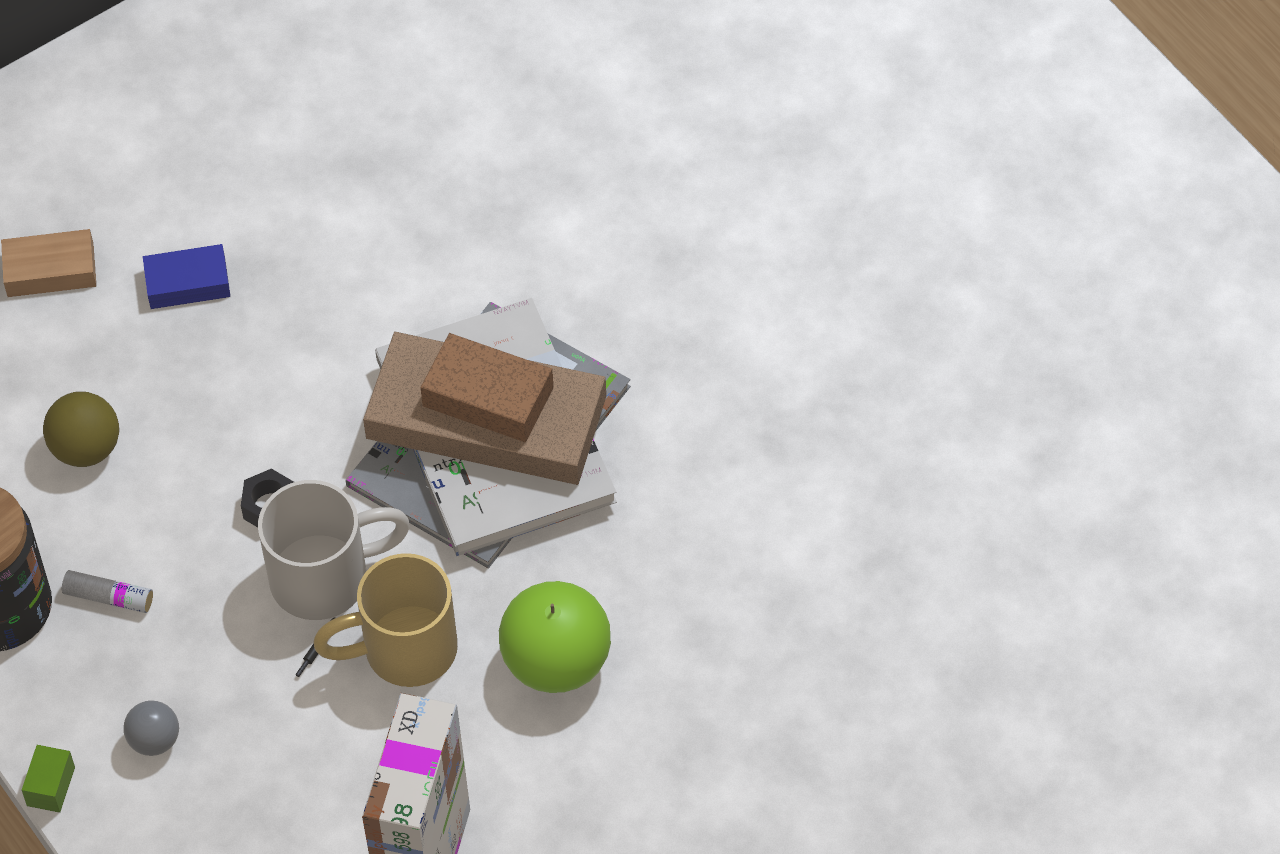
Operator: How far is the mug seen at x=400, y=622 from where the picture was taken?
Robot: 2.92 m.
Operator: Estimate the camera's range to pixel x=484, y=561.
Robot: 2.95 m.
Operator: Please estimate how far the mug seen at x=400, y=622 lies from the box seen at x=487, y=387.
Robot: 0.18 m.
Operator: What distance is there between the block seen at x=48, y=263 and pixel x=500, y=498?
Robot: 0.42 m.
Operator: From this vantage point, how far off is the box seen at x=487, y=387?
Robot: 2.93 m.
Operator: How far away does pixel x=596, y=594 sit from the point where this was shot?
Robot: 2.93 m.
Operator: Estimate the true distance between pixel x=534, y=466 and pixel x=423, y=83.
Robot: 0.40 m.
